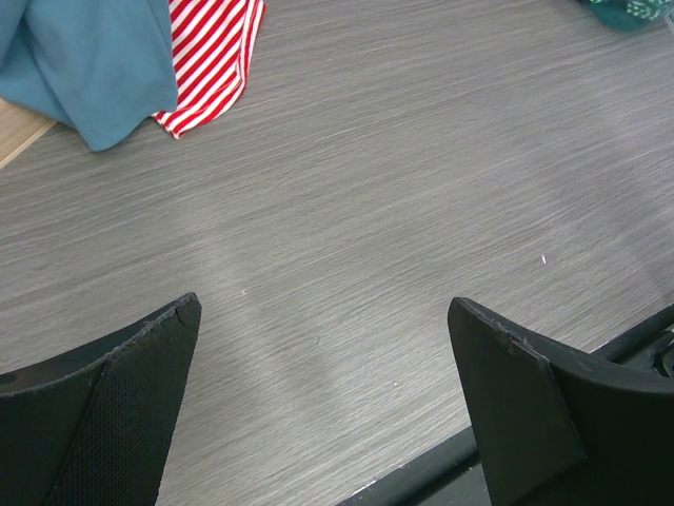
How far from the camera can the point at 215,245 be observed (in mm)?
333

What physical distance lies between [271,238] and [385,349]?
0.433ft

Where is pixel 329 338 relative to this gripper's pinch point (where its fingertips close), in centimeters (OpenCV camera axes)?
(-0.4, 4.9, 18.4)

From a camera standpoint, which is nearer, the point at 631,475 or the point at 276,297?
the point at 631,475

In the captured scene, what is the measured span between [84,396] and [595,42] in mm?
618

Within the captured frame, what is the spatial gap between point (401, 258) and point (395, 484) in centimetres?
18.1

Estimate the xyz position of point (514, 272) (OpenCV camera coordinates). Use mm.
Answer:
(165, 16, 386)

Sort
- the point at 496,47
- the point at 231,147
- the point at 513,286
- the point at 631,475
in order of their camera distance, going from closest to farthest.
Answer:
the point at 631,475
the point at 231,147
the point at 513,286
the point at 496,47

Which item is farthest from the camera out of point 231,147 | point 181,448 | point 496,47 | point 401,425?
point 496,47

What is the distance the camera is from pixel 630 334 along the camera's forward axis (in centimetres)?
40.0

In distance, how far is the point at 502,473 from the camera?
4.16 inches

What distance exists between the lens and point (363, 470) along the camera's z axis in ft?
1.03

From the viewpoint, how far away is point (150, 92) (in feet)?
1.02

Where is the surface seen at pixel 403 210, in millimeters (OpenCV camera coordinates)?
(60, -41, 378)

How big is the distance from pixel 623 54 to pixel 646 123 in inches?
3.77

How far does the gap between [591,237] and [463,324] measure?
0.36m

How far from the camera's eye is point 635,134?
0.47m

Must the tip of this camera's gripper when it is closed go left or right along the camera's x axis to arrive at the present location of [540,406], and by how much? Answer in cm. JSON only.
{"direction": "right", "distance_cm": 4.6}

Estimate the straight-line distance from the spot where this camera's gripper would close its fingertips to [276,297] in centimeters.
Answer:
19.0

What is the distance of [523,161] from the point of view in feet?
1.39

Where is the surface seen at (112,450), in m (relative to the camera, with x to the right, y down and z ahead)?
(-0.049, 0.042, 0.088)

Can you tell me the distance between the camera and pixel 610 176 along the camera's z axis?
17.43 inches

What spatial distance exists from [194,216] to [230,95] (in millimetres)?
112

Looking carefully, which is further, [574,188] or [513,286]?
[574,188]

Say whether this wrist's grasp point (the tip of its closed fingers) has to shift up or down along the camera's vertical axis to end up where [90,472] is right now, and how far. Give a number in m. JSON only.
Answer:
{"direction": "down", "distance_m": 0.025}

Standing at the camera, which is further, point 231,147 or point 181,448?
point 231,147

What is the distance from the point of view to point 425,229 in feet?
1.24
